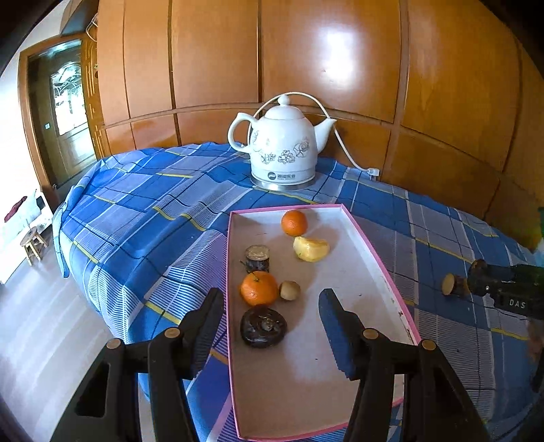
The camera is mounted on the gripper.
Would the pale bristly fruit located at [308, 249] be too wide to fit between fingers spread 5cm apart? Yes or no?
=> no
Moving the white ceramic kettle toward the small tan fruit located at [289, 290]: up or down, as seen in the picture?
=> down
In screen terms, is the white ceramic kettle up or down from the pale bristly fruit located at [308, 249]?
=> up
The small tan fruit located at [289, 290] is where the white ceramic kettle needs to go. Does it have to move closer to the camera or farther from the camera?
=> closer
